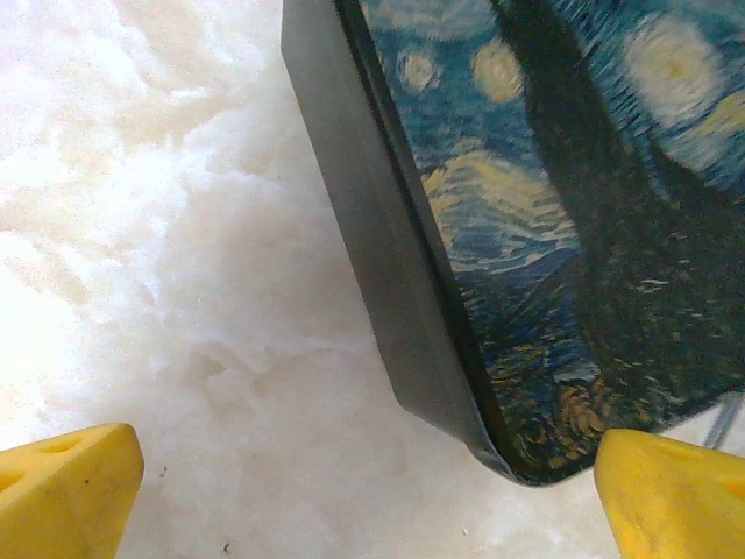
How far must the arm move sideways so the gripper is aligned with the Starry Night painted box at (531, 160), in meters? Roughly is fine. Right by 0.04 m.
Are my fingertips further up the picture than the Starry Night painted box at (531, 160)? No.
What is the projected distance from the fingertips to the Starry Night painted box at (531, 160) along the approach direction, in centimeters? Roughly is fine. 5 cm.
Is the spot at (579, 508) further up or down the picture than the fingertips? Down.
